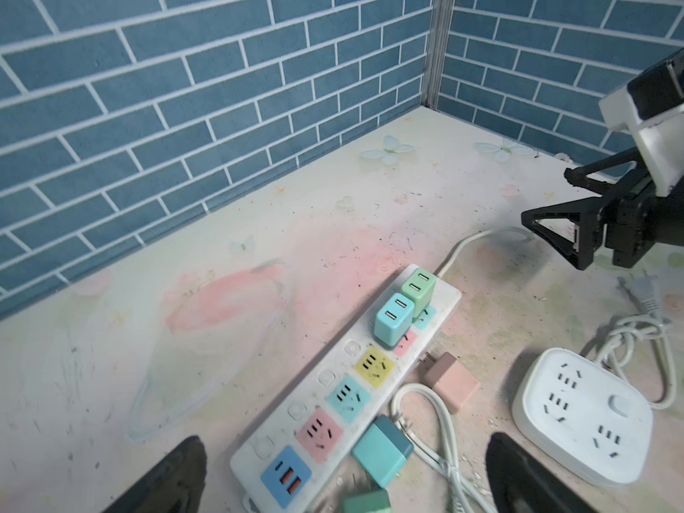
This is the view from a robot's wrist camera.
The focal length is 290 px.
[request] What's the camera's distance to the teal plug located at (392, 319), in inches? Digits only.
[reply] 11.4
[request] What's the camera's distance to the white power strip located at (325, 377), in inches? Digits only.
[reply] 11.9
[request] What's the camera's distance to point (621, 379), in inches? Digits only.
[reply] 11.7
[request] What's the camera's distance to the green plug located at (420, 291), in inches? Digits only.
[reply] 12.2
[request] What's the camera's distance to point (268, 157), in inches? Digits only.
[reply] 24.2
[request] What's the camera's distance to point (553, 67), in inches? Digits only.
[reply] 23.6
